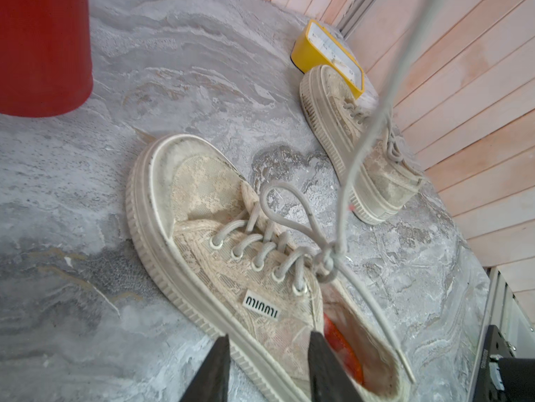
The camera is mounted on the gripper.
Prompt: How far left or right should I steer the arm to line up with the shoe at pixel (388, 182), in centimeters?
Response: Roughly 15.4 centimeters to the right.

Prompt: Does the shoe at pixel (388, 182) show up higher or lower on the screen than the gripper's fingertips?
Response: The shoe at pixel (388, 182) is higher in the image.

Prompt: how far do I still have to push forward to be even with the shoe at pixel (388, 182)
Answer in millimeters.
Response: 223 millimeters forward.

